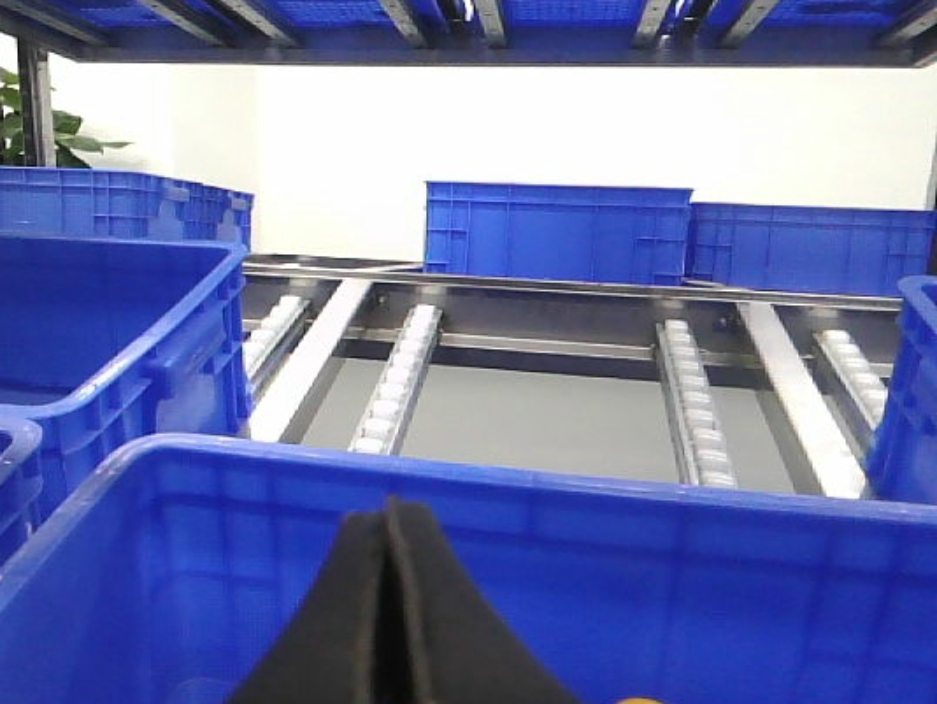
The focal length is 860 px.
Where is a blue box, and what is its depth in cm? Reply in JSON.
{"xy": [604, 234], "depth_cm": 141.9}
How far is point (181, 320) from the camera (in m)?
0.62
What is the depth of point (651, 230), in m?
1.40
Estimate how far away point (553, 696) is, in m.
0.07
